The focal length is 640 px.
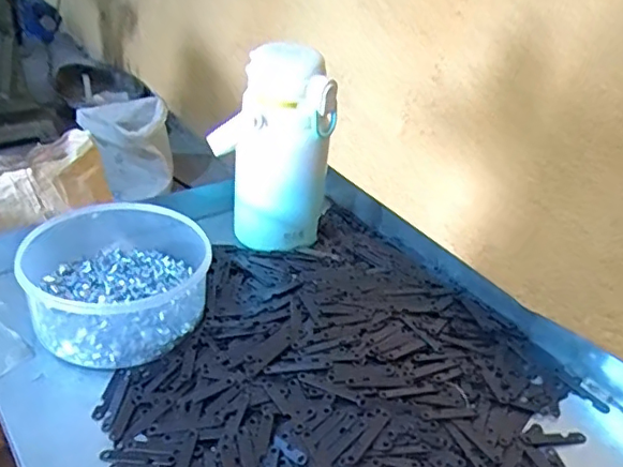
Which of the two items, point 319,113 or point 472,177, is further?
point 472,177

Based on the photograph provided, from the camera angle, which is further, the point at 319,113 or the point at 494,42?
the point at 494,42

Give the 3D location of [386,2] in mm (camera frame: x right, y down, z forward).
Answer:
(189, -583, 1603)

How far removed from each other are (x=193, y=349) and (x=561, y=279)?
114.5 centimetres

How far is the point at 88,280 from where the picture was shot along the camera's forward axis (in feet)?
1.804

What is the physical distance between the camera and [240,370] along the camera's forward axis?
0.487 metres

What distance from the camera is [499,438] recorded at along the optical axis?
0.459m

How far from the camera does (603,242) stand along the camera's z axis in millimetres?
1315

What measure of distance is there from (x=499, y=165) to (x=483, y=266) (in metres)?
0.268

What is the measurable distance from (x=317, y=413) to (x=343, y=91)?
156.6 centimetres

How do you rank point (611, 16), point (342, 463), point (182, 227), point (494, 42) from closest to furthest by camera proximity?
point (342, 463) → point (182, 227) → point (611, 16) → point (494, 42)

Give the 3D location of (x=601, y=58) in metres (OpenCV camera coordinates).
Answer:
(0.546, -0.331, 1.200)

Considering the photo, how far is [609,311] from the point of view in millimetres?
1337

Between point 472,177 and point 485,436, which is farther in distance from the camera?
point 472,177

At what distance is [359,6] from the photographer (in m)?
1.682

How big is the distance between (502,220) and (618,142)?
367 millimetres

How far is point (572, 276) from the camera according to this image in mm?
1413

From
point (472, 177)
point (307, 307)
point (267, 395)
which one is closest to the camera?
point (267, 395)

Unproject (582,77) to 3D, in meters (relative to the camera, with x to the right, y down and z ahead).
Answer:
(0.533, -0.306, 1.249)

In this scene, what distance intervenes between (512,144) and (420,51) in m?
0.324

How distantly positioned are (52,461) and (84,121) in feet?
7.099

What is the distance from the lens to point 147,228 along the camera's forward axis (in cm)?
60.0

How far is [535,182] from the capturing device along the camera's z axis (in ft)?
4.702
